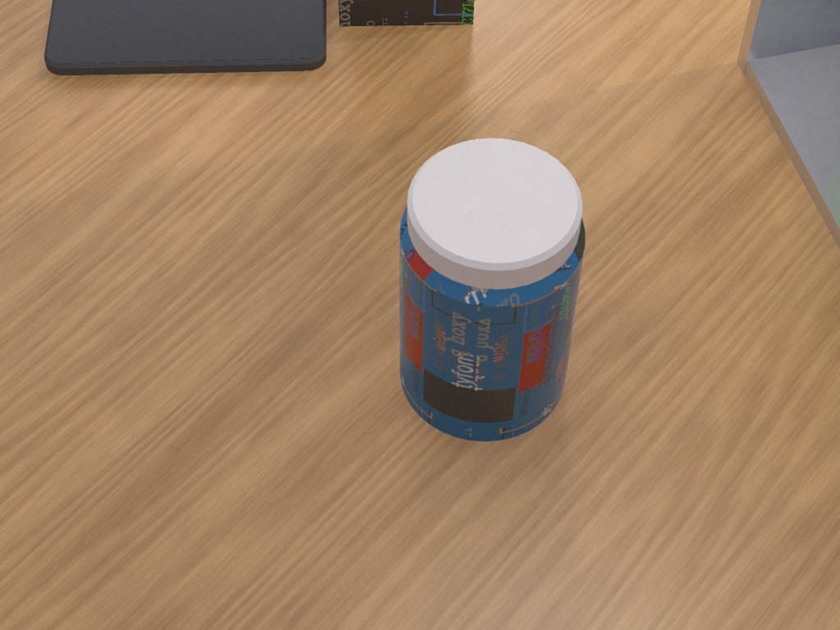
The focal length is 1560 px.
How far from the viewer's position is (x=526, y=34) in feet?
2.69

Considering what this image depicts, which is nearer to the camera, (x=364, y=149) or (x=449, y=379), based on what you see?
(x=449, y=379)

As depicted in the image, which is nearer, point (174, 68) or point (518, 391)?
point (518, 391)

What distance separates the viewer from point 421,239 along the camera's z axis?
58.2cm

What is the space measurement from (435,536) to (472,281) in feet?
0.39

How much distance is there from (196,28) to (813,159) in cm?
31.9

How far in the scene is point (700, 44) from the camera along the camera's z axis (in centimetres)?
81.6

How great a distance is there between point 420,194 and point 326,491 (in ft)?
0.46

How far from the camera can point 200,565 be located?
0.63 meters

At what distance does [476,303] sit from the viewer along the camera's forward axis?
586mm

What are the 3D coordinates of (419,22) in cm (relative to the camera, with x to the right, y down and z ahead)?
(0.0, -15.4, 82.0)

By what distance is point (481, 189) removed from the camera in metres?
0.59

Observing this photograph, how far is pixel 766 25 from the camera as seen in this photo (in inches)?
30.67

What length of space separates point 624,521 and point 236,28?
1.106ft

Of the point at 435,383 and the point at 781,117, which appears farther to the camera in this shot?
the point at 781,117

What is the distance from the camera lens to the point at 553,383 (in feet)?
2.13

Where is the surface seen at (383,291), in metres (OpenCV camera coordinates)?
(-0.017, -0.011, 0.716)

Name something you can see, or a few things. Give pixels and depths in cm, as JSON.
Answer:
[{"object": "jar", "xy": [488, 287], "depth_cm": 58.1}]
